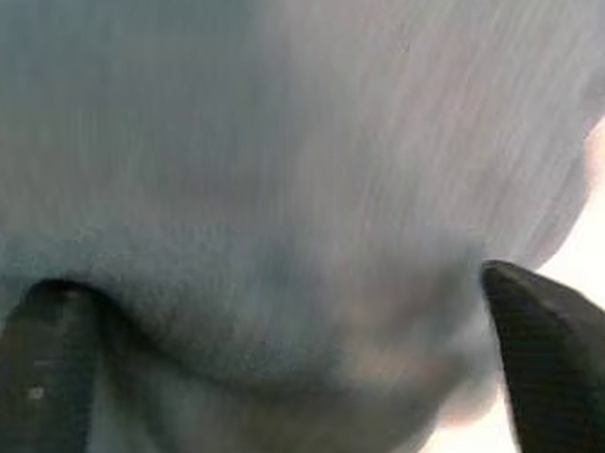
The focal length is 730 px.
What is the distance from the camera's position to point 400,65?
107mm

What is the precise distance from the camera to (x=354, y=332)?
104 mm

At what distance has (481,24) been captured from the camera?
113mm

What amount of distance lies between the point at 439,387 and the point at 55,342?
6.4 centimetres

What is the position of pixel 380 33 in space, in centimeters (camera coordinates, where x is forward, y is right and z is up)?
(10.6, 1.1, 2.8)

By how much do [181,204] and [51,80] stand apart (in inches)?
0.97

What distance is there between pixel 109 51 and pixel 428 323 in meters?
0.061

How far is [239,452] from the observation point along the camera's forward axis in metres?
0.102

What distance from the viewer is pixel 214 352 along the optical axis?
0.314ft

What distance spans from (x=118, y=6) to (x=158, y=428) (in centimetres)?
5.8

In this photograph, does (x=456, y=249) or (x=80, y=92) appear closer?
(x=80, y=92)

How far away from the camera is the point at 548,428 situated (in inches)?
3.74

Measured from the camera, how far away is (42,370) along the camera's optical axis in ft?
0.254

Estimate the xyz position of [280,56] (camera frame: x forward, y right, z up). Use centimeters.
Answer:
(10.0, -0.3, 2.3)

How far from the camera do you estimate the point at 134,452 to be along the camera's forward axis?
96mm

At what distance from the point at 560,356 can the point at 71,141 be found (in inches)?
2.62

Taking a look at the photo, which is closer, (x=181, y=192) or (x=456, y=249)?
(x=181, y=192)

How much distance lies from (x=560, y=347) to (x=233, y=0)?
62mm

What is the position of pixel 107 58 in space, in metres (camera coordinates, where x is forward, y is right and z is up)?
(0.095, -0.026, 0.023)

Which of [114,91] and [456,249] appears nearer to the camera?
[114,91]

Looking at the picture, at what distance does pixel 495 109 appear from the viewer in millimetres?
116
